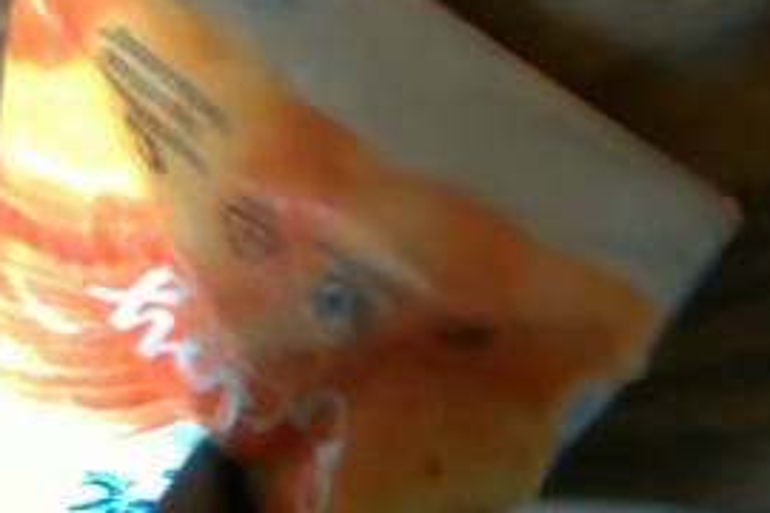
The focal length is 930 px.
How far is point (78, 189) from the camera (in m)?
0.08
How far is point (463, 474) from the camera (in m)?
0.07
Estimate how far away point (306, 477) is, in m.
0.07
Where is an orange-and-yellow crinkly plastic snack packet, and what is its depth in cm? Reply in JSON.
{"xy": [346, 260], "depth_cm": 6.9}
